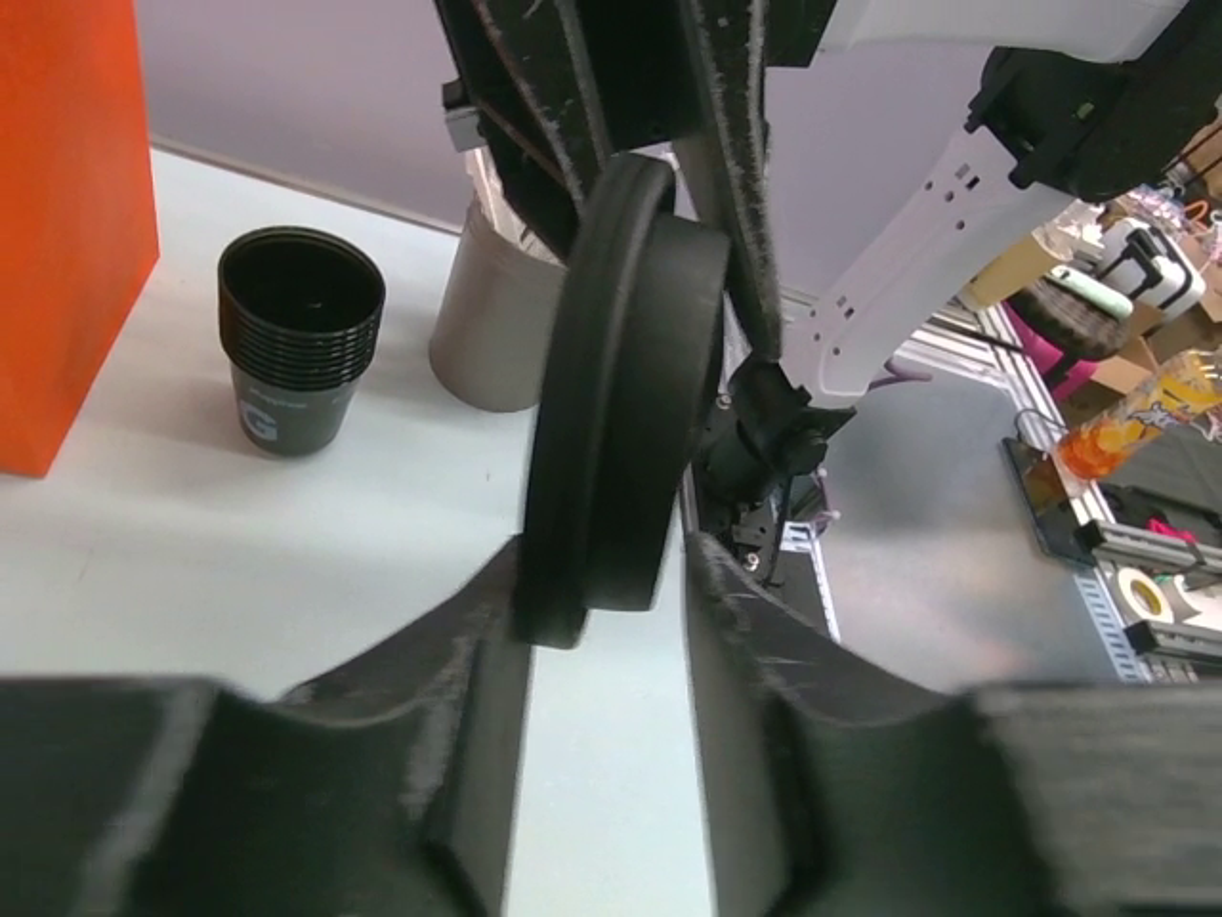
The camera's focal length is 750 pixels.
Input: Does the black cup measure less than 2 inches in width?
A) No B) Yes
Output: A)
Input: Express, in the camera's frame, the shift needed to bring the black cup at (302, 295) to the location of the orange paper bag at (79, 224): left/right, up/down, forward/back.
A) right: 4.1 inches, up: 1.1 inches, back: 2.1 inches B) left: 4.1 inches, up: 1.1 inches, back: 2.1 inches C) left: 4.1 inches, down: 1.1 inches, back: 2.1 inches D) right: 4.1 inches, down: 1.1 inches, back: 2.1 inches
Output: B)
